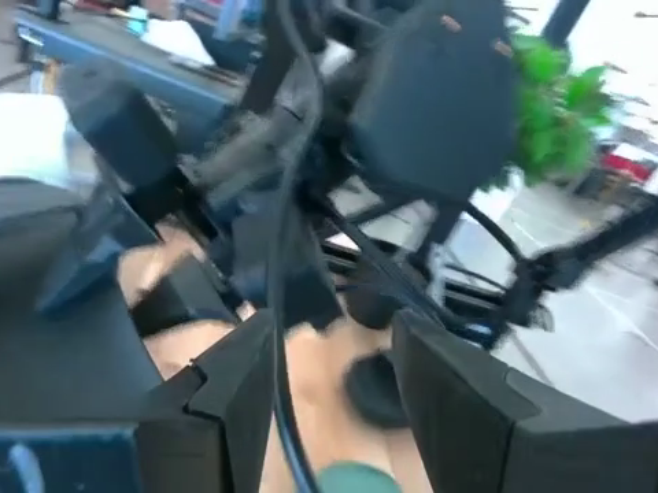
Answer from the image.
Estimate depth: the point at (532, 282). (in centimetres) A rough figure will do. approx. 83 cm
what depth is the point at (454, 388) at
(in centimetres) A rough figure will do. approx. 7 cm
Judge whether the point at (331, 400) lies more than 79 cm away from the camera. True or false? false
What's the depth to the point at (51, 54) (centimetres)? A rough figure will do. approx. 90 cm
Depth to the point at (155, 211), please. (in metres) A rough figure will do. approx. 0.20 m
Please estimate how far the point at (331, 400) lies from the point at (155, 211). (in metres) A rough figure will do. approx. 0.36 m
